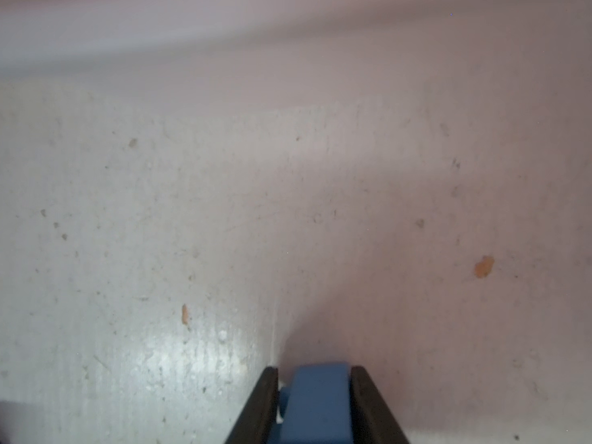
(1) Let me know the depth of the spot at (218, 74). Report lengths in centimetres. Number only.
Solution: 9.3
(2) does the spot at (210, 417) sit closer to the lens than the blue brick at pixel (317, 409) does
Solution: no
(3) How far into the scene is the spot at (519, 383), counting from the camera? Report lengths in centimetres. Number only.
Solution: 9.3
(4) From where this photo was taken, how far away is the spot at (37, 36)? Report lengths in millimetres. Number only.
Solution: 100
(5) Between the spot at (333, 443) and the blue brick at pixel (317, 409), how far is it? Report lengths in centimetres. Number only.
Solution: 1.1
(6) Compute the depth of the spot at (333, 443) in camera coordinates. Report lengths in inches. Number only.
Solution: 2.6
